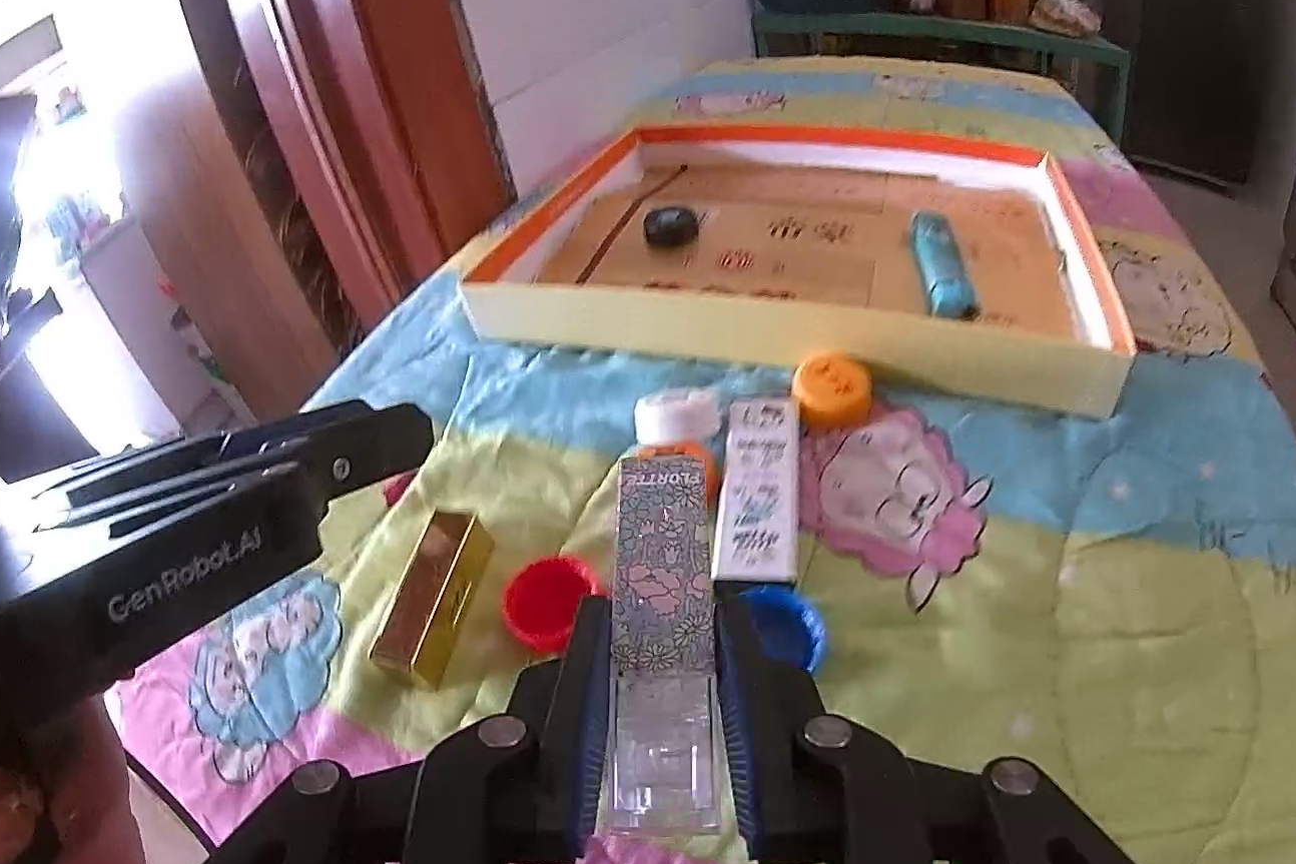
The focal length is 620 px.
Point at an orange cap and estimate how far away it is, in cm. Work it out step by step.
Location: (832, 389)
Edge pixels: (792, 390), (871, 390)
Apparent size = 871 - 792 = 79 px
Real size ~ 3.0 cm
Depth = focal length * real size / apparent size = 620 * 3.0 / 79 = 23.5 cm
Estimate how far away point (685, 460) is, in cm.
13.6
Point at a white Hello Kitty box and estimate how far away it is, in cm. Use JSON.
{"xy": [799, 262], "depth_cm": 29.9}
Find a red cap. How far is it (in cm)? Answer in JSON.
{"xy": [543, 597], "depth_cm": 18.6}
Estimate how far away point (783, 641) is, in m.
0.165
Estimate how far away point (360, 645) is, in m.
0.188
